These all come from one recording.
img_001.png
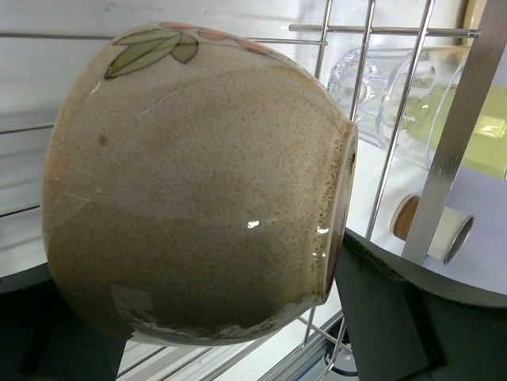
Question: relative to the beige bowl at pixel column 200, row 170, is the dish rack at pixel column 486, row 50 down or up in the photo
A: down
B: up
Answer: B: up

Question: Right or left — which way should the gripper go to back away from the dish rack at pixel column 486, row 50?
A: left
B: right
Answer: A: left

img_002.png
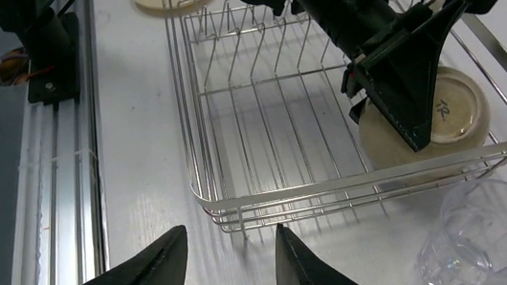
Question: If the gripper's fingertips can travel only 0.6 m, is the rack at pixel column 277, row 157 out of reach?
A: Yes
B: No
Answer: B: No

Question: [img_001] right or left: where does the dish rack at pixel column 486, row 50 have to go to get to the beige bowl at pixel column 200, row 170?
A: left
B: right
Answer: A: left

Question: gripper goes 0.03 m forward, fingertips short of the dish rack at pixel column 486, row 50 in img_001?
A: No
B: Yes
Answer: B: Yes

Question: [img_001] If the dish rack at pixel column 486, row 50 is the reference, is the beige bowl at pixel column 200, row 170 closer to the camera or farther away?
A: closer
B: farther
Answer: A: closer

